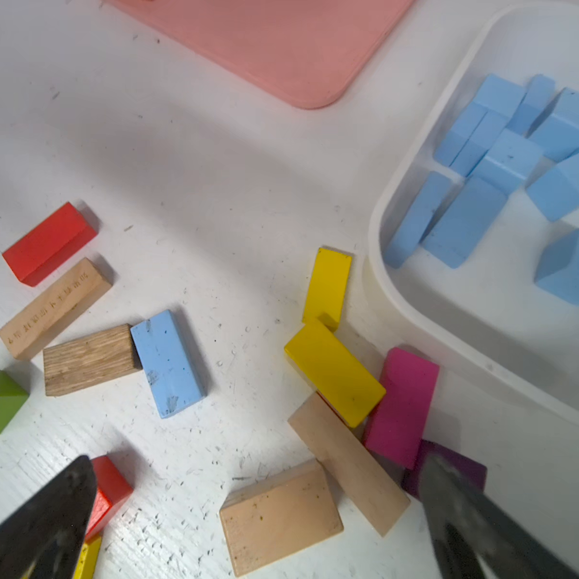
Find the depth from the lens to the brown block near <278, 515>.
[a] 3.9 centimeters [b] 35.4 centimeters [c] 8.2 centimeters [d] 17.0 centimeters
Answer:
[d] 17.0 centimeters
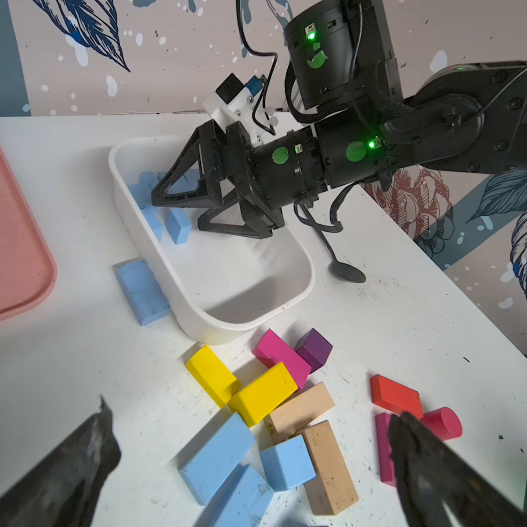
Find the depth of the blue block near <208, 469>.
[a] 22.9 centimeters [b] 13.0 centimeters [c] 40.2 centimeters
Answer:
[a] 22.9 centimeters
